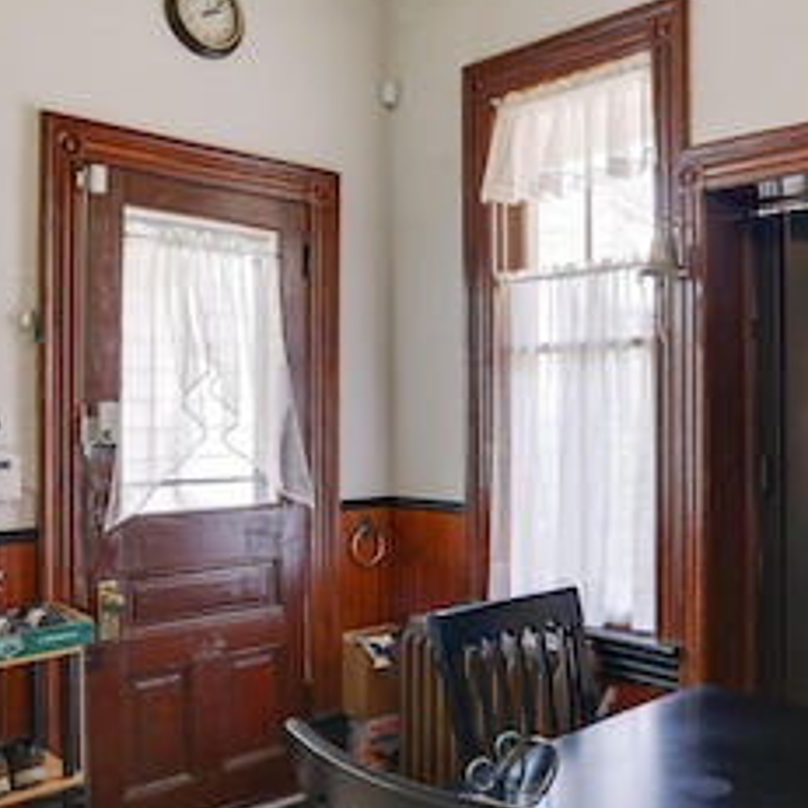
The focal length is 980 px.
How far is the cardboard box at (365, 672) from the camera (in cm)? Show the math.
Endpoints: (367, 627), (370, 719)
Real size ≈ 34.7 cm
Size in the image = √((370 - 367)² + (719 - 627)²) = 92 px
Depth = focal length × real size / size in the image = 980 × 34.7 / 92 = 369.6 cm
